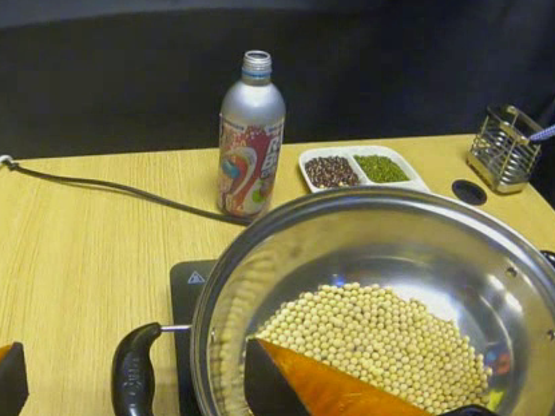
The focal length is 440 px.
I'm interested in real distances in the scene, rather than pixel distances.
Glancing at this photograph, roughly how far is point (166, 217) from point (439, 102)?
597 mm

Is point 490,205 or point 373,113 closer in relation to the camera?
point 490,205

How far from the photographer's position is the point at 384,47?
2.130ft

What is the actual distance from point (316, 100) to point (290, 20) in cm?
15.2

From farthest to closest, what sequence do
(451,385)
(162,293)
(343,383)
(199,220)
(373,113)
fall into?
(373,113) > (199,220) > (162,293) > (451,385) > (343,383)

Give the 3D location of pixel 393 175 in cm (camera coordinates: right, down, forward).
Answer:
(14.9, -4.2, 52.7)

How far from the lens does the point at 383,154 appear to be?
0.56m

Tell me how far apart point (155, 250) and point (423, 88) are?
0.59 m

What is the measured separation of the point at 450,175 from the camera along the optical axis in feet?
1.82

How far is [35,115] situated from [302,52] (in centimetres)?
40.6

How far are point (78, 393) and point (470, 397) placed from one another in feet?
0.94

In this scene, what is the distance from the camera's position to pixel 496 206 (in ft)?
1.70

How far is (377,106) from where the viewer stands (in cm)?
71.8

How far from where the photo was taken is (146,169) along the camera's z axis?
19.88 inches

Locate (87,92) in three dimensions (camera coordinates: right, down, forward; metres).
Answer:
(-0.252, -0.179, 0.518)

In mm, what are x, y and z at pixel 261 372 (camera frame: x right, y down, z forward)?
(-2, 66, 144)

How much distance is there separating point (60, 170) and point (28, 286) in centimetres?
20.8

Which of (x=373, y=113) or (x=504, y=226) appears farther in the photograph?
(x=373, y=113)

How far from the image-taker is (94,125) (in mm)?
550

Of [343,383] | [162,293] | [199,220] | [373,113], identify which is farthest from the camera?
[373,113]

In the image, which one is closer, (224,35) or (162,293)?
(162,293)

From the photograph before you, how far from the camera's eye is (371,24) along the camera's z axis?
0.61 m

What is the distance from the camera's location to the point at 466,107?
0.81 m
